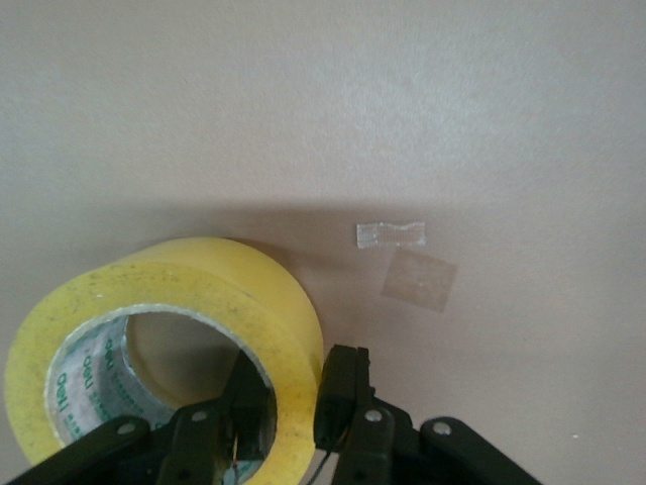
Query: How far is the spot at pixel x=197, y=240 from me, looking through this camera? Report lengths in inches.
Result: 6.4
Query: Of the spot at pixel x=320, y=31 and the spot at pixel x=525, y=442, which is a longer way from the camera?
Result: spot at pixel x=525, y=442
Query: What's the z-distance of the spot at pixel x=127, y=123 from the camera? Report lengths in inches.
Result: 6.8
